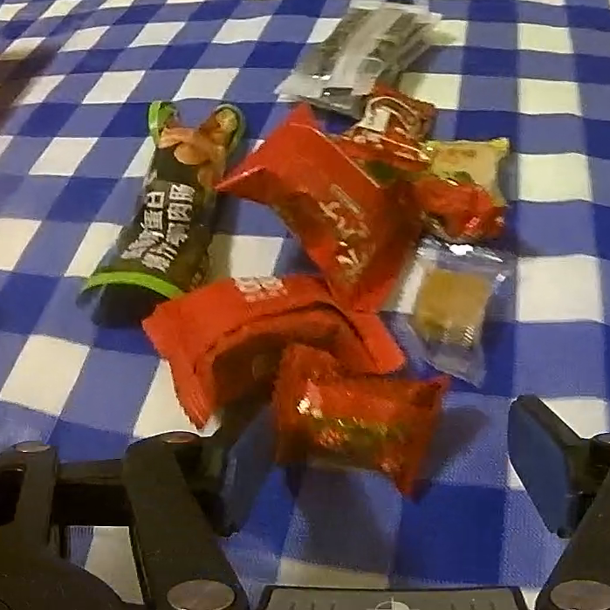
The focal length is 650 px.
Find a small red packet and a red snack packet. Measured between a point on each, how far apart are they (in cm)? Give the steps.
Small red packet: pixel (356, 225), depth ≈ 20.0 cm
Red snack packet: pixel (375, 421), depth ≈ 16.2 cm
Gap in the image plane ≈ 5.2 cm
Depth gap = 20.0 − 16.2 = 3.8 cm
Straight-line distance = √(gap in the image plane² + depth gap²) = √(5.2² + 3.8²) = 6.4 cm
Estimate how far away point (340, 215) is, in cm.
19.7
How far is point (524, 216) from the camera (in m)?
0.234
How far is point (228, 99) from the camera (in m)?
0.295
